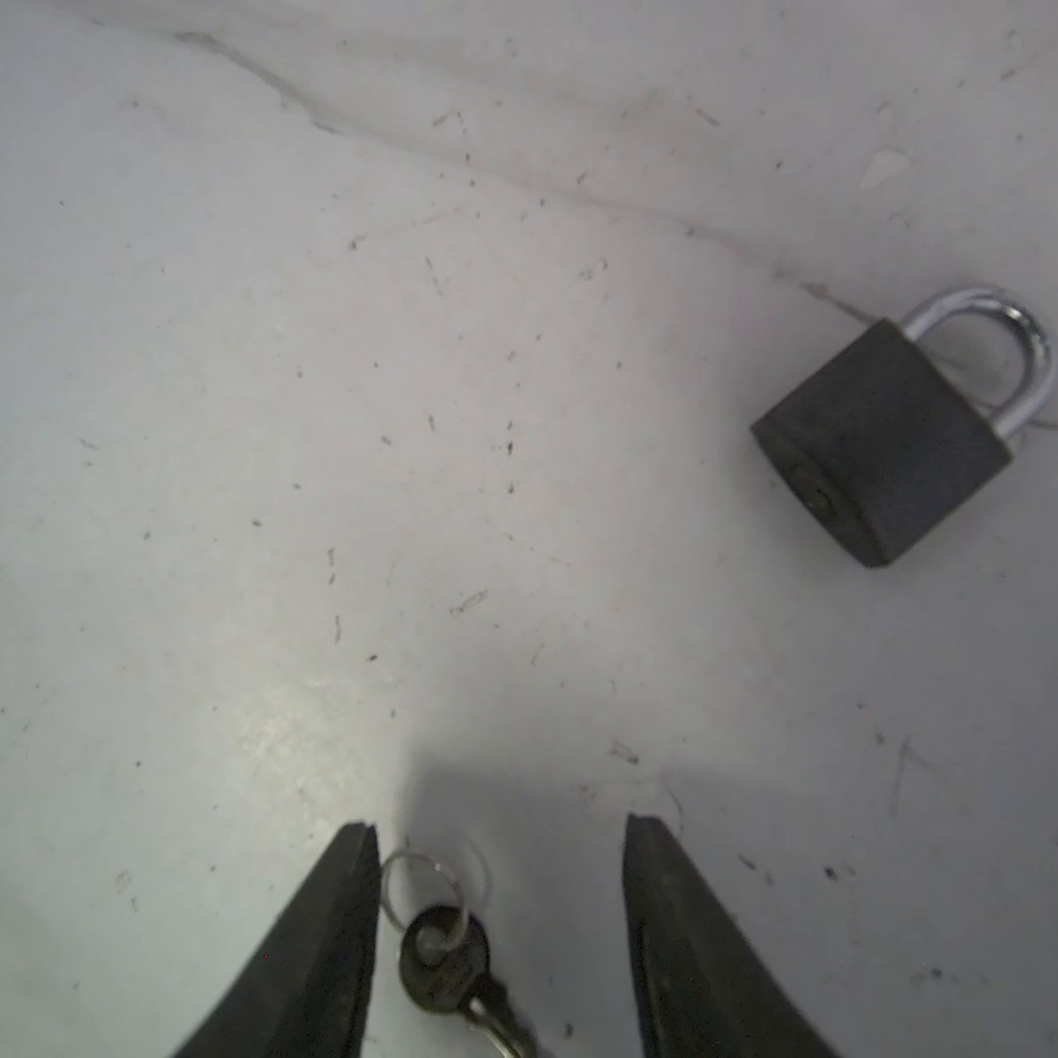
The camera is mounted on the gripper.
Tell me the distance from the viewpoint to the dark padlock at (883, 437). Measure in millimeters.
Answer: 102 millimeters.
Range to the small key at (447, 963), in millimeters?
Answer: 105 millimeters.
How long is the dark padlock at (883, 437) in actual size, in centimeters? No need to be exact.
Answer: 5 centimeters.
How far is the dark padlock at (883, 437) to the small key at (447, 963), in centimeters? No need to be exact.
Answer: 11 centimeters.
